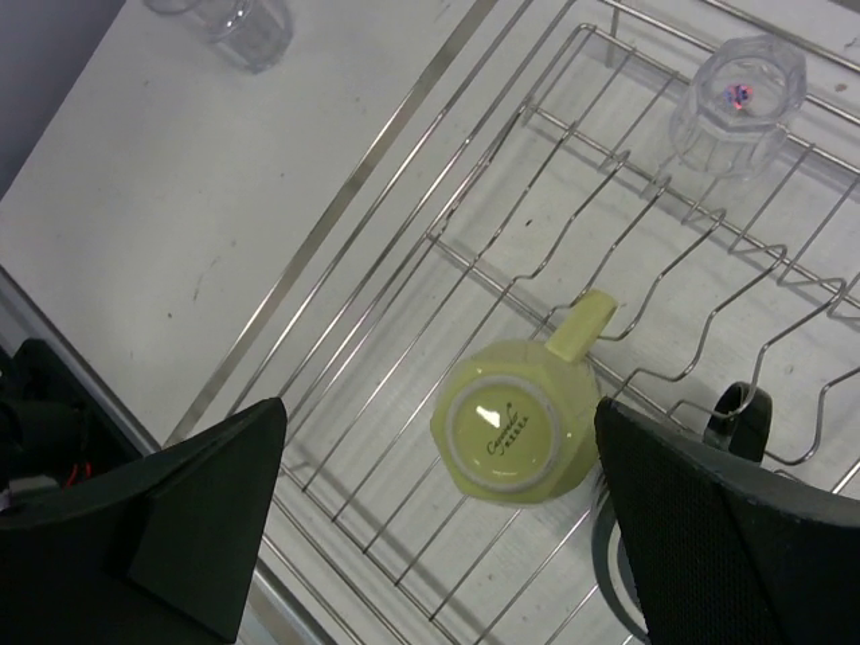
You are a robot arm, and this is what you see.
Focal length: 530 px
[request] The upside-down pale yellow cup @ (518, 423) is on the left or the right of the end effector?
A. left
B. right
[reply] B
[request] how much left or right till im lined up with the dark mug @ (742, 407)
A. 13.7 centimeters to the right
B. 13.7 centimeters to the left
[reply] A
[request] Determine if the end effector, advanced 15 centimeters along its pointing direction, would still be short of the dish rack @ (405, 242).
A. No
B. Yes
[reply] B
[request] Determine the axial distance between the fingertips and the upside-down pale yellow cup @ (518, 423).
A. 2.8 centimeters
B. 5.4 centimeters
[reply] A
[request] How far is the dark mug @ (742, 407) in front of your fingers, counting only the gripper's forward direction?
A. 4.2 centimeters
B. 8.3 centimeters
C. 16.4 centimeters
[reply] A
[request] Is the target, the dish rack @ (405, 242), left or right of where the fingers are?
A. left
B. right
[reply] A
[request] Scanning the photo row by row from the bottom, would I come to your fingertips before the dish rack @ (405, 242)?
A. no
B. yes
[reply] B
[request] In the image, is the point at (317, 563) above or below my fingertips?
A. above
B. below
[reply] B
